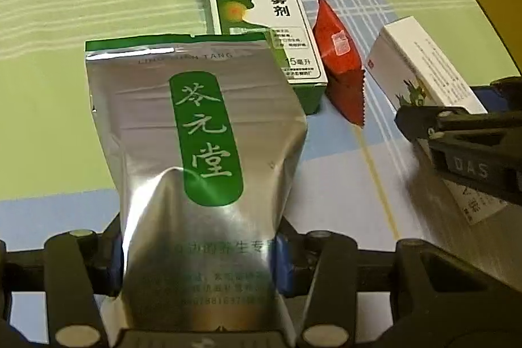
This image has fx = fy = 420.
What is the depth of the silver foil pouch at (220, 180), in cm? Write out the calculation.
True size: about 5.5 cm
Opposite edges: (118, 191), (294, 173)
Size in the image = sqrt((294 - 118)^2 + (191 - 173)^2) = 177 px
Depth = focal length * true size / size in the image = 420 * 5.5 / 177 = 13.1 cm
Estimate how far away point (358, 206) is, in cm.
21.0
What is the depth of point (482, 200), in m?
0.183
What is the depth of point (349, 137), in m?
0.231
